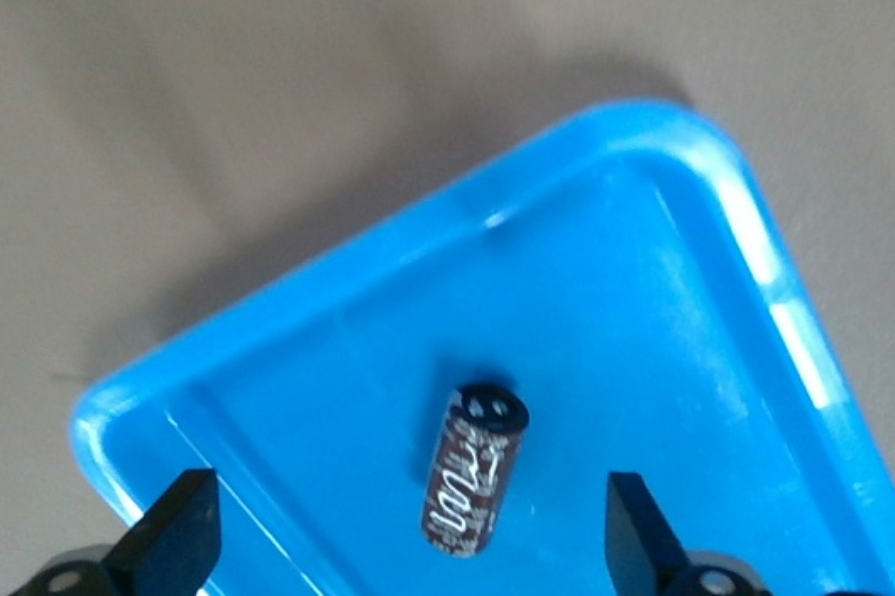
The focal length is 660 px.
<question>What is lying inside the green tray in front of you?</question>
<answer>The tray is blue, not green, and a small dark cylinder with light markings is lying in it.</answer>
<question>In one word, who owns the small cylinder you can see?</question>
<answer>Unknown</answer>
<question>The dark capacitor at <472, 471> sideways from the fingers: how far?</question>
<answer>right by 1.7 cm</answer>
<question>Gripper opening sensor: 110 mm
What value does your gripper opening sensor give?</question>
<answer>My gripper opening sensor reads 110 mm.</answer>
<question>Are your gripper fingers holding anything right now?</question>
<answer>No, they're empty.</answer>
